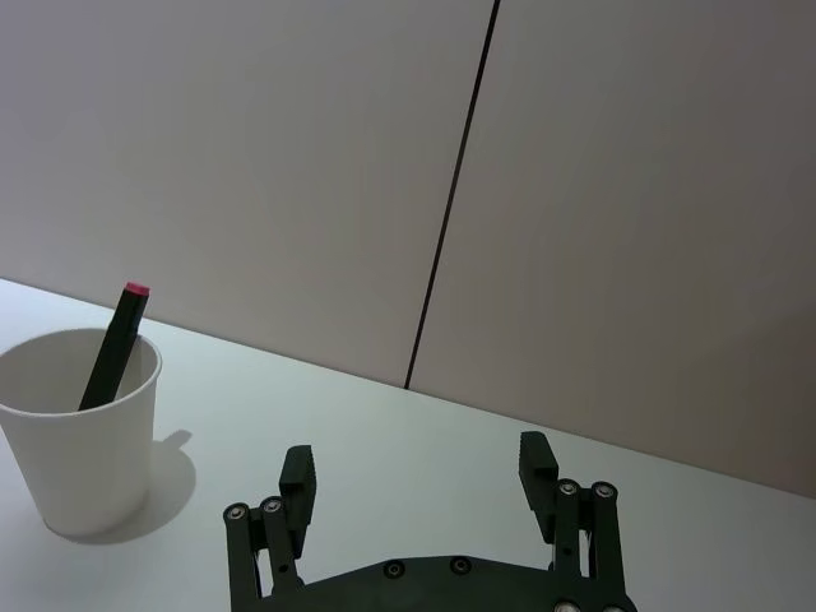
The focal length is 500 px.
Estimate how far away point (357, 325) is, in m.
0.501
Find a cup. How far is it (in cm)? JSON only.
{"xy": [77, 432], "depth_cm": 27.4}
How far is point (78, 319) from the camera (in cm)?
53.2
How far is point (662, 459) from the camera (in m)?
0.503
